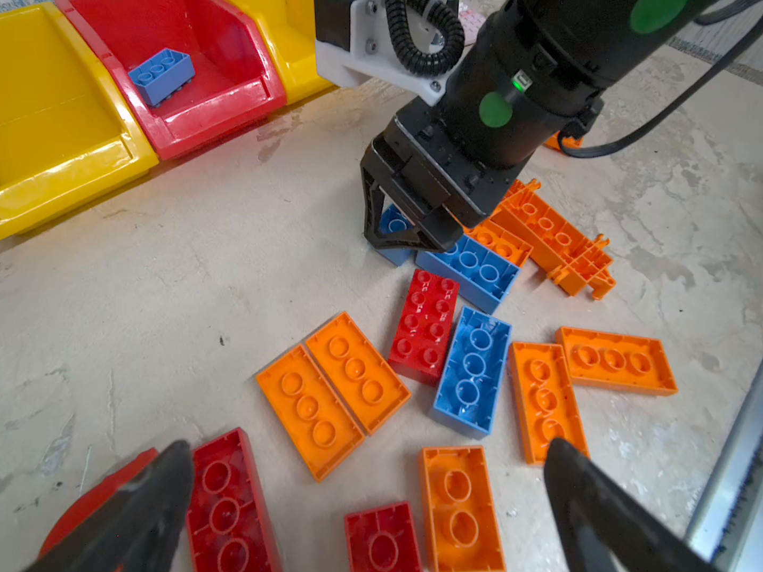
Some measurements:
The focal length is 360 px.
Input: A gripper sweeps horizontally across the image from the left edge to the right edge. Which does it pass first, the orange brick near <325, 434> or the blue brick near <464, 410>?
Output: The orange brick.
Input: From the camera's perspective, is 'to the left of the blue brick near <464, 410>' a wrong description of where the orange brick near <325, 434> is?
Output: No.
